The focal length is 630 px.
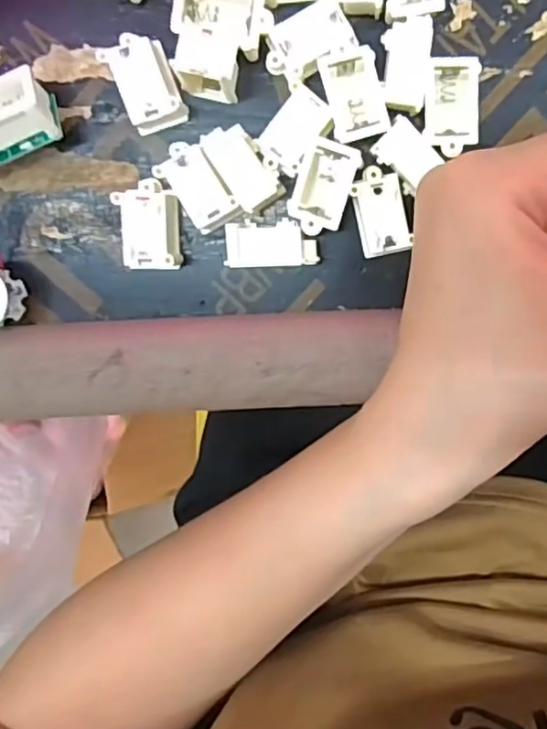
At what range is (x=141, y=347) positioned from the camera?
0.22 meters

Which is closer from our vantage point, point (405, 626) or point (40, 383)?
point (40, 383)

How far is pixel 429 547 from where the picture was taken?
29.2 centimetres

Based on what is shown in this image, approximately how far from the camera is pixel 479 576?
291mm

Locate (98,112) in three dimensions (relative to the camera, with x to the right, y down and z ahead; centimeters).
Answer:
(-5.5, -8.6, 21.7)

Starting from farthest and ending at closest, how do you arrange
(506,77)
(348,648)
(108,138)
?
(348,648) > (108,138) > (506,77)

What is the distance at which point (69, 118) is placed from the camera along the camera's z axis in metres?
0.22

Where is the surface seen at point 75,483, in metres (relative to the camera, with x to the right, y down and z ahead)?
(-0.168, 0.103, 0.614)

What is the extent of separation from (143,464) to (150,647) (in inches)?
24.48

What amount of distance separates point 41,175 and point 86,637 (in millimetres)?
174

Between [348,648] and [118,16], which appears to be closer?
[118,16]

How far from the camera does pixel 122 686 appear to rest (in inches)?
9.99

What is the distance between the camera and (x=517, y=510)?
0.29m

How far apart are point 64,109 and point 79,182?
2.4 centimetres

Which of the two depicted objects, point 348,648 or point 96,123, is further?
point 348,648

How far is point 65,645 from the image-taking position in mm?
272

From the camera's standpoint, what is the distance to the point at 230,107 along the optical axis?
8.40 inches

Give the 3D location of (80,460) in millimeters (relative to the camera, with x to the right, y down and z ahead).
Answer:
(-167, 84, 624)

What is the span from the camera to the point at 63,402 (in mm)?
230

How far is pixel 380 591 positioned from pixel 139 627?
0.368 ft

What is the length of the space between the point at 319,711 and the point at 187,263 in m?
0.17

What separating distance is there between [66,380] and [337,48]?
141 millimetres

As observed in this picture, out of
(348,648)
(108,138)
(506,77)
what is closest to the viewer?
(506,77)
